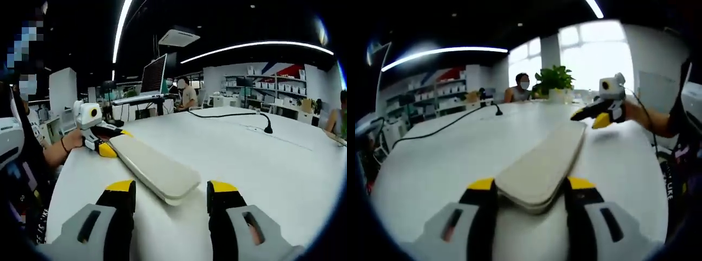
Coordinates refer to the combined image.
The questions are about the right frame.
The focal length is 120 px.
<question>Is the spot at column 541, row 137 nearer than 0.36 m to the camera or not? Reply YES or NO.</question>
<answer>YES</answer>
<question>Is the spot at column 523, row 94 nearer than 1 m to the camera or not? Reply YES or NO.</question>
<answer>NO</answer>
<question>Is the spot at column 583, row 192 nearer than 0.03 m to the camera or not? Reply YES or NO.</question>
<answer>NO</answer>
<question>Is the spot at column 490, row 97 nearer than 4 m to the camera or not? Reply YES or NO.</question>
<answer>YES</answer>
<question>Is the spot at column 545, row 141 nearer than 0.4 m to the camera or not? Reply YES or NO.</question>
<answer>YES</answer>
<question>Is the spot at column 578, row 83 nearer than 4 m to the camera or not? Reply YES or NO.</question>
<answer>YES</answer>
